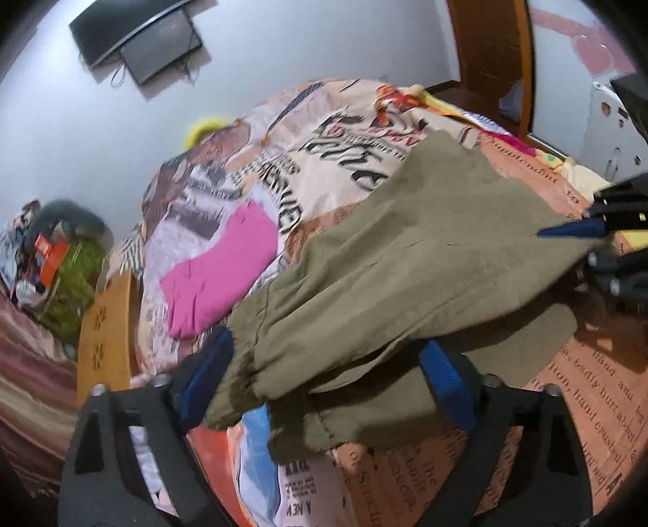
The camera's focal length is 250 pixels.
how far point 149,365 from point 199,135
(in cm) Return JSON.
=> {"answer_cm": 131.1}
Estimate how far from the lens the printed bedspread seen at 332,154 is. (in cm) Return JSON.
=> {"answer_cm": 37.3}
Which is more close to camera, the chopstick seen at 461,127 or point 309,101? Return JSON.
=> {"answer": null}
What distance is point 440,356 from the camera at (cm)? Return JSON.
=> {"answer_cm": 8.7}
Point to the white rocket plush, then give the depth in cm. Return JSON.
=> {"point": null, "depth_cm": null}
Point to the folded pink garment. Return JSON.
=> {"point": [218, 267]}
